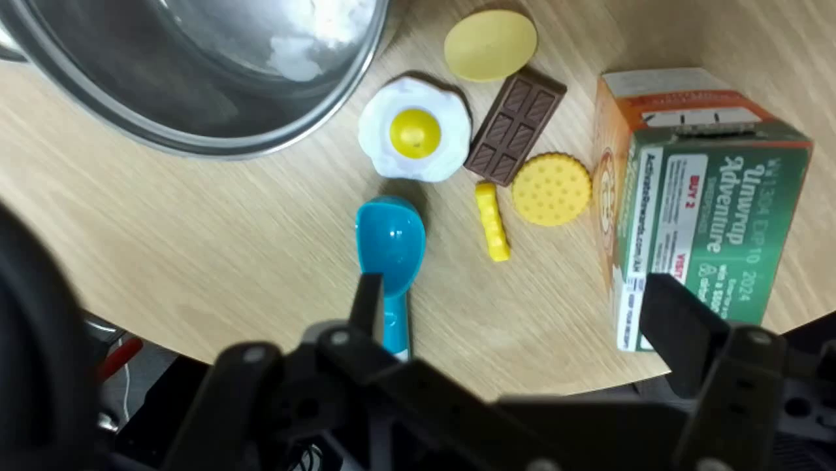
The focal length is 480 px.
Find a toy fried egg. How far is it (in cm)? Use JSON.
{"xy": [413, 136], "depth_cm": 28.4}
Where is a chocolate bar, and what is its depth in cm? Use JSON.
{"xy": [530, 97], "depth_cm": 26.2}
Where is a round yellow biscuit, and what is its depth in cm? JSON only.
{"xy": [552, 184], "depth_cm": 29.0}
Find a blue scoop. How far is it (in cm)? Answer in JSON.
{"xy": [390, 226], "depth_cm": 31.0}
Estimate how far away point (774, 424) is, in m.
0.083
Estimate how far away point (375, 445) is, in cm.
9.9
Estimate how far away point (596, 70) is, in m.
0.260
